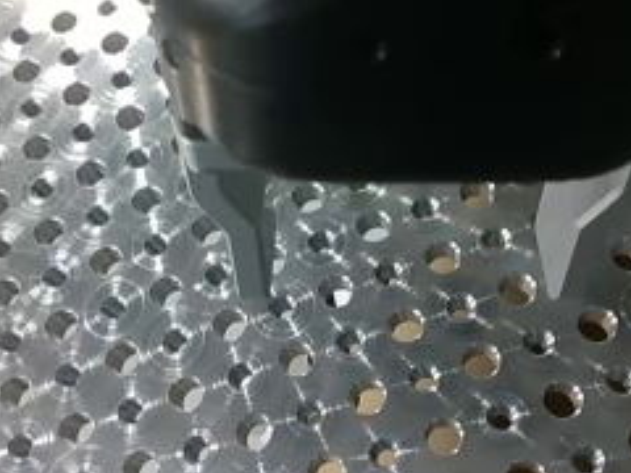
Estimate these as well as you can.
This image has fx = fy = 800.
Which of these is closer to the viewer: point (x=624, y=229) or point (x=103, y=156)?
point (x=624, y=229)

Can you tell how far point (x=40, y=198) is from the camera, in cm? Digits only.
22.5

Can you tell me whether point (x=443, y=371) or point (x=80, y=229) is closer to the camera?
point (x=443, y=371)

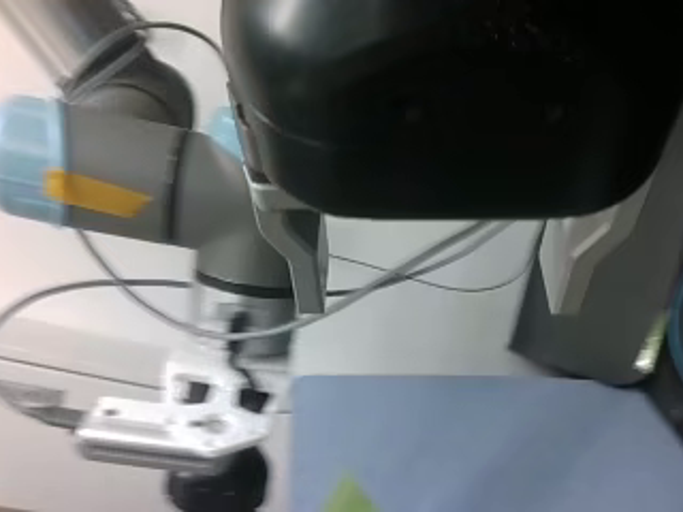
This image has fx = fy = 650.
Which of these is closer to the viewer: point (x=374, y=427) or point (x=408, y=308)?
point (x=374, y=427)

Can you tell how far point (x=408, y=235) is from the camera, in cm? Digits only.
125.8

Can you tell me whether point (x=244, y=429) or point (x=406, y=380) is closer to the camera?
point (x=244, y=429)

